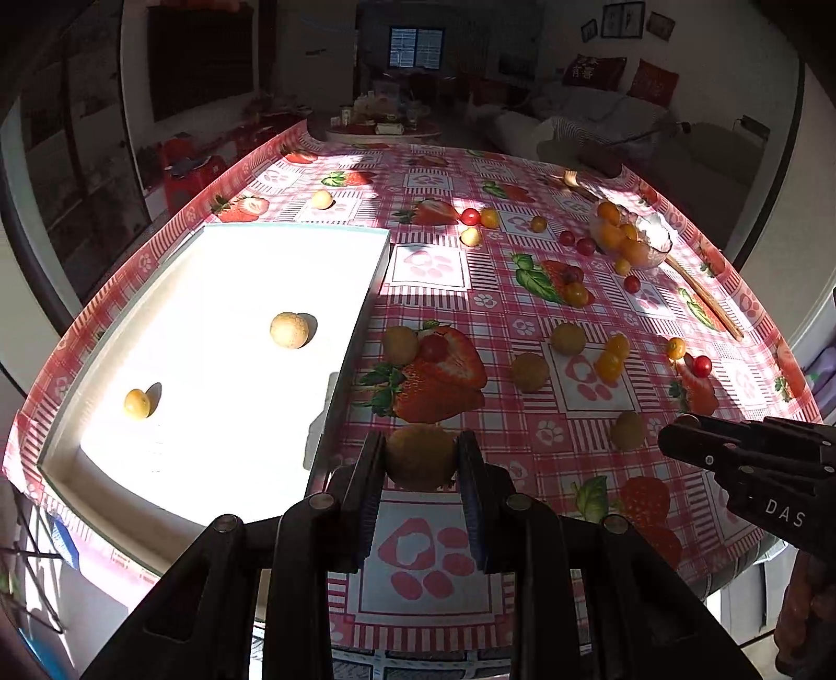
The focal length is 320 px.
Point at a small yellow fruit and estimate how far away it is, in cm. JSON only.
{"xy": [471, 237], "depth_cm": 31.3}
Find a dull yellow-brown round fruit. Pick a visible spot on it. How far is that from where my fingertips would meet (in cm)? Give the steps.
Where the fingertips would meet: pixel (420, 442), depth ≈ 13.1 cm
Dull yellow-brown round fruit: pixel (419, 452), depth ≈ 10.6 cm
Ahead = object depth - fingertip depth = 10.6 - 13.1 = -2.5 cm
Right of the fingertips ≈ 0.0 cm
Down from the fingertips ≈ -0.3 cm
Distance = √(ahead² + right² + down²) = √((-2.5)² + 0.0² + (-0.3)²) = 2.5 cm
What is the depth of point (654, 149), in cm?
115.6
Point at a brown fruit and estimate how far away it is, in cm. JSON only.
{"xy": [529, 369], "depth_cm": 19.9}
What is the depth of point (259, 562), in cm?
6.3
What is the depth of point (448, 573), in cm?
13.3
